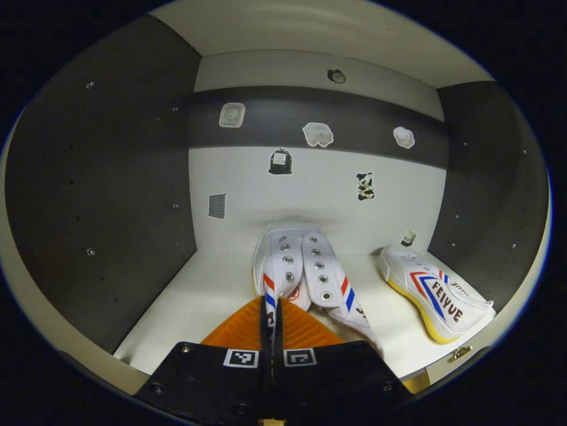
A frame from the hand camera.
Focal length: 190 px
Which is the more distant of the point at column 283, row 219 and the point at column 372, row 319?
the point at column 283, row 219
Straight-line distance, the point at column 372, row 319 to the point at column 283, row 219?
20.4cm
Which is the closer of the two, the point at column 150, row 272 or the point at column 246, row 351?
the point at column 246, row 351
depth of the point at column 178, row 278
22.1cm
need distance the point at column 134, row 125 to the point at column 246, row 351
21.8cm
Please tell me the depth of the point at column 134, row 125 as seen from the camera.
12.0cm
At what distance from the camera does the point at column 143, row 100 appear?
11.9cm
